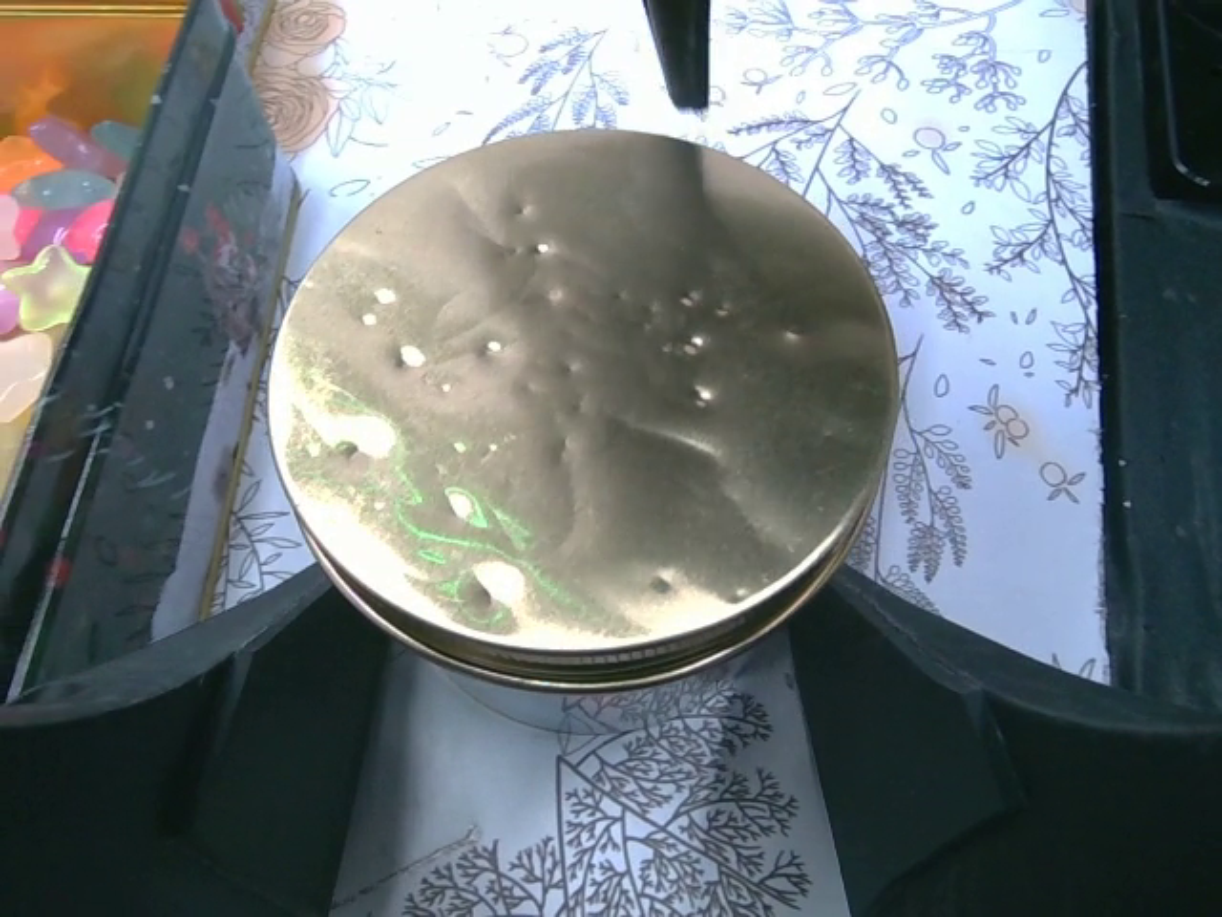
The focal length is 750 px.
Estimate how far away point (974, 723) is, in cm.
7.4
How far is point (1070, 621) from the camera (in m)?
0.149
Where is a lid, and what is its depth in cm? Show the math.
Pixel: (583, 400)
Edges: (270, 400), (896, 400)
Size in the image = 896 - 270 = 626 px
Actual size ≈ 7.9 cm
Distance = focal length * actual size / size in the image = 750 * 7.9 / 626 = 9.5 cm
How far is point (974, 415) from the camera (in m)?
0.171
